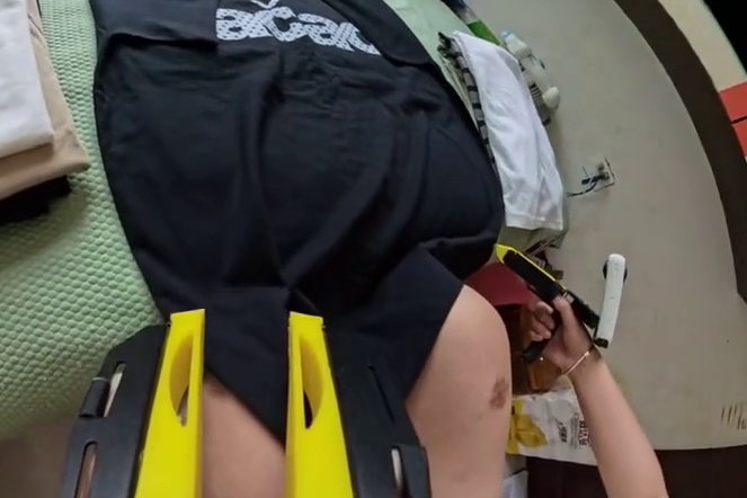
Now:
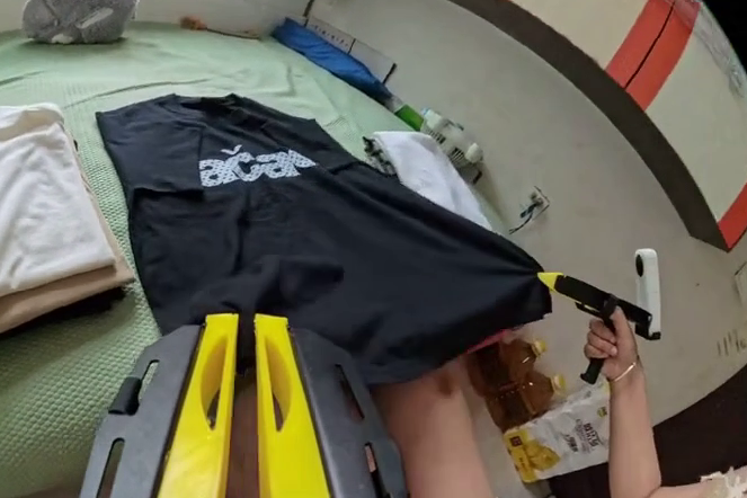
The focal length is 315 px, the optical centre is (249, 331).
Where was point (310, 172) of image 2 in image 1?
[368, 54]
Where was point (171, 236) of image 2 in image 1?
[159, 101]
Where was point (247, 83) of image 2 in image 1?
out of view
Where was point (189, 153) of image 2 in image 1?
out of view
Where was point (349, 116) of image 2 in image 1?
[420, 10]
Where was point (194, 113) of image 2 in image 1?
out of view
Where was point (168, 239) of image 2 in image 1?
[153, 106]
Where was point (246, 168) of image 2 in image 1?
[283, 25]
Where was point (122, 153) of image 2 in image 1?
out of view
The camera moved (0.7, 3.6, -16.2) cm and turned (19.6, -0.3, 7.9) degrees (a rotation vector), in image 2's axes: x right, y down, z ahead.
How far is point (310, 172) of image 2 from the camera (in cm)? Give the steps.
Same point in image 1: (368, 54)
Lens distortion: too large to triangulate
Depth ≈ 67.8 cm
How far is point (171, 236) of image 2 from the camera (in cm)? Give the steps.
Same point in image 1: (159, 101)
Lens distortion: too large to triangulate
Depth ≈ 50.2 cm
